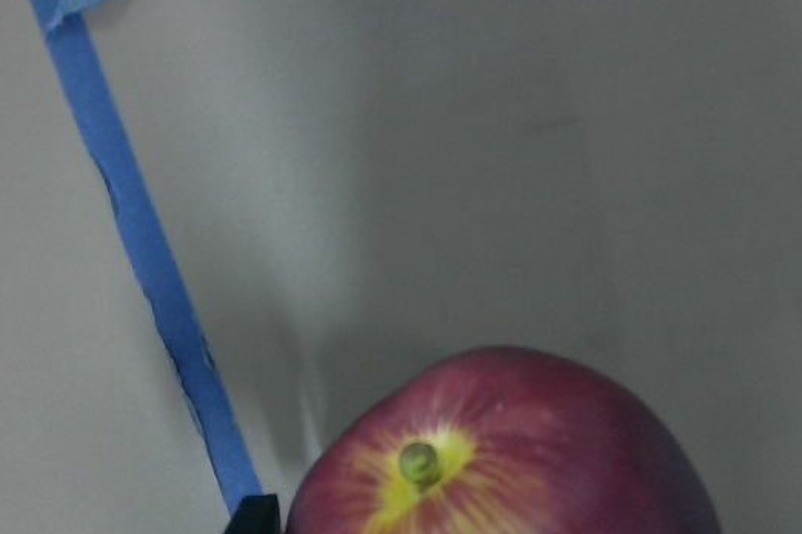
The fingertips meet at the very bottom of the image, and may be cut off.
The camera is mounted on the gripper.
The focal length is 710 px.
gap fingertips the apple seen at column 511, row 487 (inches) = 2.0
